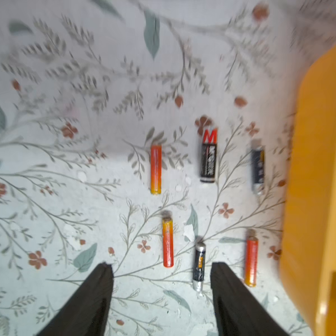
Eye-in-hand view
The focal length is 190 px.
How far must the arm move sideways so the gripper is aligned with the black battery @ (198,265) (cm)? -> Right by 3.1 cm.
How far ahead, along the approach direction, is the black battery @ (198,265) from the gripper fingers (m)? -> 0.059 m.
